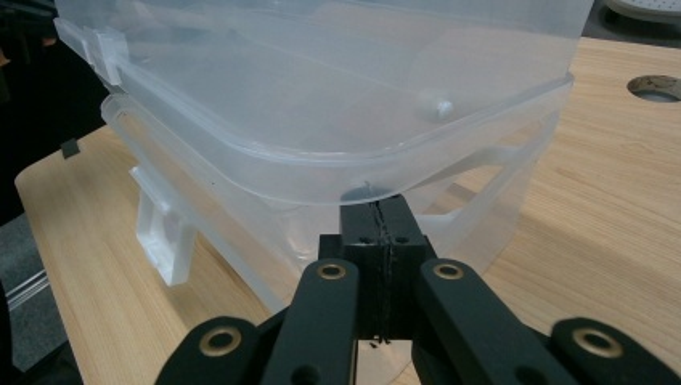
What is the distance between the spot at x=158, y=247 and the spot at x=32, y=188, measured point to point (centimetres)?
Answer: approximately 31.5 cm
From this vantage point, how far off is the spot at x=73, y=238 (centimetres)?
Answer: approximately 34.1 cm
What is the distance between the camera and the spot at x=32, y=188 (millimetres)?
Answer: approximately 422 mm
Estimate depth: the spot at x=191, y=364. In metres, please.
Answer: approximately 0.052 m
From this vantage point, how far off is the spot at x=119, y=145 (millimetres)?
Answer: approximately 455 mm
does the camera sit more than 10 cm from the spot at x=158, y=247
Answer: yes
